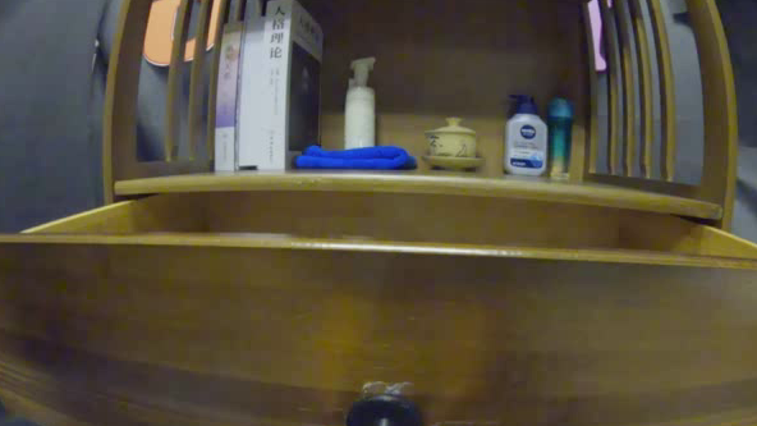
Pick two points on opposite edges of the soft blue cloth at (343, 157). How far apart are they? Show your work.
Physical span ≈ 14.2 cm
Endpoints: (298, 157), (413, 158)
Span in pixels = √((413 − 298)² + (158 − 157)²) = 115 px
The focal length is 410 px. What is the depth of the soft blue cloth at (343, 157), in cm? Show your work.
Distance = focal length × physical span ÷ span in pixels = 410 × 14.2 ÷ 115 = 50.6 cm
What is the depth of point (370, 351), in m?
0.134
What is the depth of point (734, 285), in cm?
11.7
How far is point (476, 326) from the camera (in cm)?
12.9
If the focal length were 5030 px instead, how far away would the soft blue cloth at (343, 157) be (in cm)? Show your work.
Distance = focal length × physical span ÷ span in pixels = 5030 × 14.2 ÷ 115 = 621.1 cm
